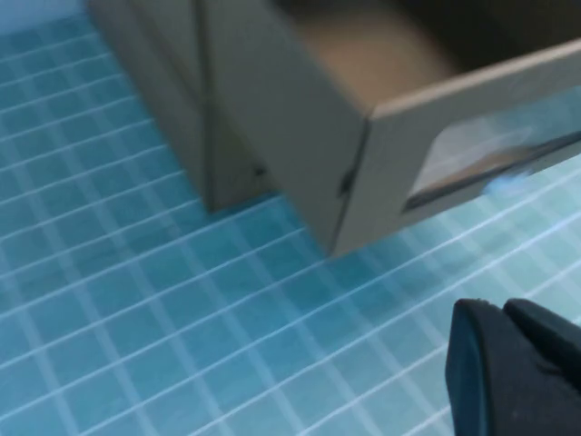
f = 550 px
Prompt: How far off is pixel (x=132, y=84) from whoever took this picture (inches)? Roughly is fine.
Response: about 25 inches

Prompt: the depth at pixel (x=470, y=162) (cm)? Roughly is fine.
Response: about 37 centimeters

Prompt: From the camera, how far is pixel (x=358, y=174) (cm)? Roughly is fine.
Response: about 28 centimeters

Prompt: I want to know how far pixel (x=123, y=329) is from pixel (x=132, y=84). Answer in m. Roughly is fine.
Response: about 0.30 meters

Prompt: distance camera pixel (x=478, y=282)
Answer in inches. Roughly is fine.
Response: about 20 inches

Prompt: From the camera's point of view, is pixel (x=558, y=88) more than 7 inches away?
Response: yes

